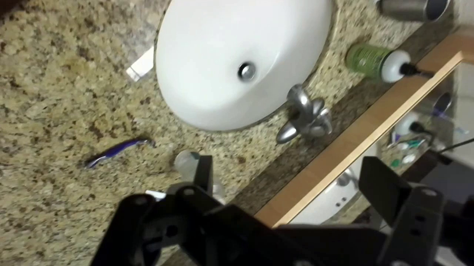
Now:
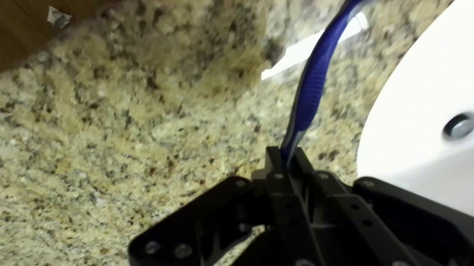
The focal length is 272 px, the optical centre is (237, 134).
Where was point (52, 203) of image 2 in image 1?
out of view
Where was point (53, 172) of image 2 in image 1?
out of view
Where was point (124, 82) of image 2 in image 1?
out of view
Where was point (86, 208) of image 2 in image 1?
out of view
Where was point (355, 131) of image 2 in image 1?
[153, 84]
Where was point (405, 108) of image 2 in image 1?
[173, 66]
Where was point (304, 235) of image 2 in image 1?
on the gripper
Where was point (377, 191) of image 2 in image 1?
on the gripper
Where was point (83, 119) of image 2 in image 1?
out of view
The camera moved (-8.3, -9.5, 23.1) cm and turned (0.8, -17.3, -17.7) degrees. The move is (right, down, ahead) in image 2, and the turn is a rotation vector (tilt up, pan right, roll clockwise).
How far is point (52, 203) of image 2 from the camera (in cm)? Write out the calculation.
In image 1: out of view, so can't triangulate
Estimated depth ~ 28.6 cm
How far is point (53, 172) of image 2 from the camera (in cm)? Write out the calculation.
In image 1: out of view, so can't triangulate
Estimated depth ~ 26.6 cm
